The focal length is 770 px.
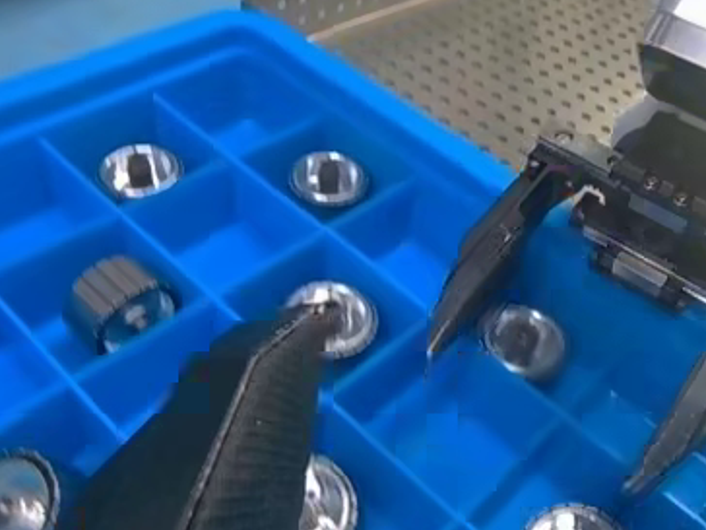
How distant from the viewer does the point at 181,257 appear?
321mm

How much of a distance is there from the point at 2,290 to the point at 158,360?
61 millimetres

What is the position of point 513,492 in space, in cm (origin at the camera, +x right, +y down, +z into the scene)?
(5.4, 7.7, 25.1)

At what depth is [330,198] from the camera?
0.33m

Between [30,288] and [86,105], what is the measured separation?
0.09 m

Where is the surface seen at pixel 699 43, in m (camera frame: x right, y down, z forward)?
(0.086, -0.056, 0.179)

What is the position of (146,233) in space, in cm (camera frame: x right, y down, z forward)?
(-8.0, -1.2, 31.1)

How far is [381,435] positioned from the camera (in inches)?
10.34

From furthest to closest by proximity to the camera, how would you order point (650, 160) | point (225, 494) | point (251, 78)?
point (251, 78) → point (650, 160) → point (225, 494)

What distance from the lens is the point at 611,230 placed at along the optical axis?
242mm

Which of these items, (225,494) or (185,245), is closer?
(225,494)

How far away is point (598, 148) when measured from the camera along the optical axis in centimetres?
24.1

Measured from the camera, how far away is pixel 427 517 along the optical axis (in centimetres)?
23.2

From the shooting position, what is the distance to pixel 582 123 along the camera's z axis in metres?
0.43

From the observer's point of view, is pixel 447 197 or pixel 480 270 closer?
pixel 480 270

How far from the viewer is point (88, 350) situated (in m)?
0.28

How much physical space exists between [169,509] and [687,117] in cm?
19.0

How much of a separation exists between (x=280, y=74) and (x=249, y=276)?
0.396 ft

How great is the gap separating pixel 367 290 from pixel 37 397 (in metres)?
0.12

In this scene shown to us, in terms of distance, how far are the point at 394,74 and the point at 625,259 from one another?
248mm

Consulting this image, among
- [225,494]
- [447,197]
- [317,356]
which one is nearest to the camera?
[225,494]

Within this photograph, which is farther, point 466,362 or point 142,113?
point 142,113

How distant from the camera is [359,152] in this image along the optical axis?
34.2 cm
